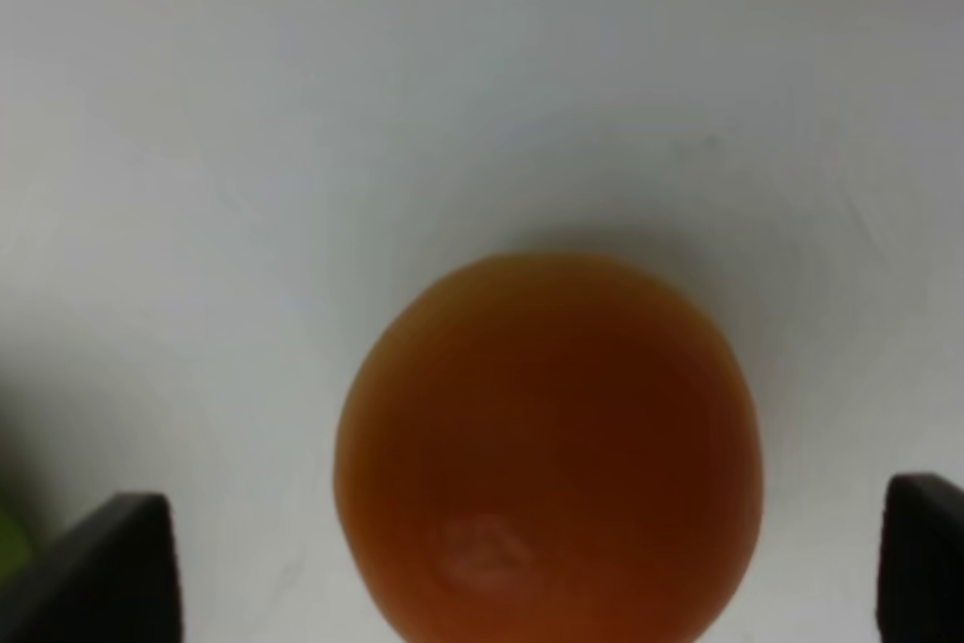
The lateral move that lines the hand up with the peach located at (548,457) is 0.3cm to the right.
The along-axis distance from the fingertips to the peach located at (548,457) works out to 2.1cm.
